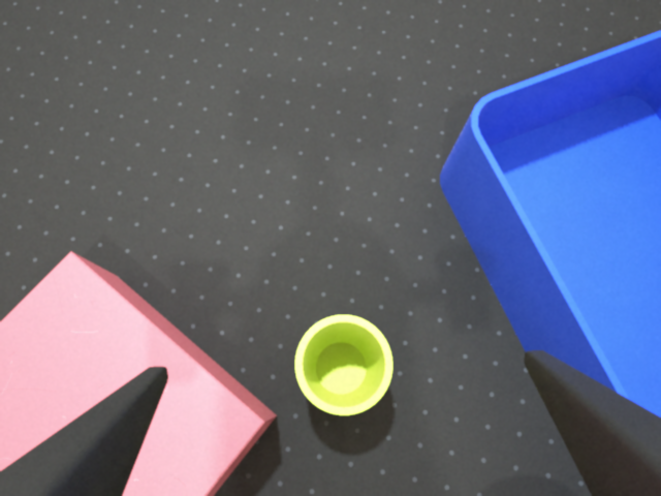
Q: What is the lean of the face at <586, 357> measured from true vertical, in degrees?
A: 0
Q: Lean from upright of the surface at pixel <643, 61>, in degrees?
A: 0
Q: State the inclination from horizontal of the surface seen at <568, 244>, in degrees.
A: 0
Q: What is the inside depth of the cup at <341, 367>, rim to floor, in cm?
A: 5.1
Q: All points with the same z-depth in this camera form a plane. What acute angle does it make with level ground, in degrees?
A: 16
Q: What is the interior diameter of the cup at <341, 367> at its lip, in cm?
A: 4.1
